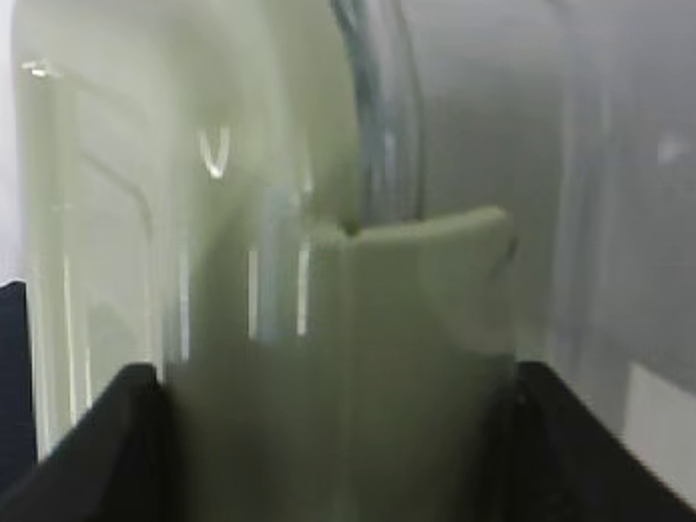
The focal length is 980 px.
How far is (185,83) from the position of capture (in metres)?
0.10

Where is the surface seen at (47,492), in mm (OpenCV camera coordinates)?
(-26, 20, 87)

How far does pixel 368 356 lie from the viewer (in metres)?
0.09

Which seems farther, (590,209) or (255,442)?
(590,209)

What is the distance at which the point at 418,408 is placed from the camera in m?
0.10

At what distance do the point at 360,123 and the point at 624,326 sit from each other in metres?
0.06

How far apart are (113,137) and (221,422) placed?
0.126 ft

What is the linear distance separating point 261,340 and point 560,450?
30mm

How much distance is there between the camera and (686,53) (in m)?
0.12

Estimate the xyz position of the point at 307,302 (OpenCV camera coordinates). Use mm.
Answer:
(-4, 4, 92)

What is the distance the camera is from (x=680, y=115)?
0.402ft

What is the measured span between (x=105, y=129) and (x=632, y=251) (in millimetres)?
72

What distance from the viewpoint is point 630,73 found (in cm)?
12.9

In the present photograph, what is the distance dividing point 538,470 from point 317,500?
2.2 centimetres

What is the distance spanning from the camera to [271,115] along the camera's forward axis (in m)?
0.09

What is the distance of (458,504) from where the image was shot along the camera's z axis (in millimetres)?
105

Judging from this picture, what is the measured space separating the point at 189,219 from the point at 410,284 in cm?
2.4

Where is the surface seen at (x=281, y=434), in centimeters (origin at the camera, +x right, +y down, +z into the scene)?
(-0.7, 1.7, 9.8)

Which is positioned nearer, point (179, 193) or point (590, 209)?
point (179, 193)

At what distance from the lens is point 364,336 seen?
0.306 feet

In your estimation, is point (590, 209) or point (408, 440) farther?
point (590, 209)
